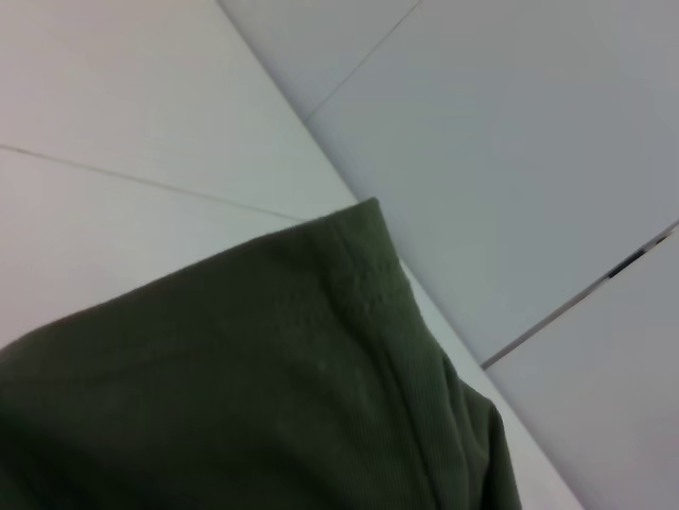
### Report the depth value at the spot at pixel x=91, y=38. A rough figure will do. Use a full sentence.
In camera coordinates, the spot at pixel x=91, y=38 has a depth of 51 centimeters.

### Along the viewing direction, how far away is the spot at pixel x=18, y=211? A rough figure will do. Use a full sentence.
In camera coordinates, the spot at pixel x=18, y=211 has a depth of 31 centimeters.

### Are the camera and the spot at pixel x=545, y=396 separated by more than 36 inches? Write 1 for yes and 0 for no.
0

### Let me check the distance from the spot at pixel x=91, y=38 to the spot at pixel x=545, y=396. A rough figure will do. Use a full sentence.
The 3D distance between the spot at pixel x=91, y=38 and the spot at pixel x=545, y=396 comes to 52 centimeters.

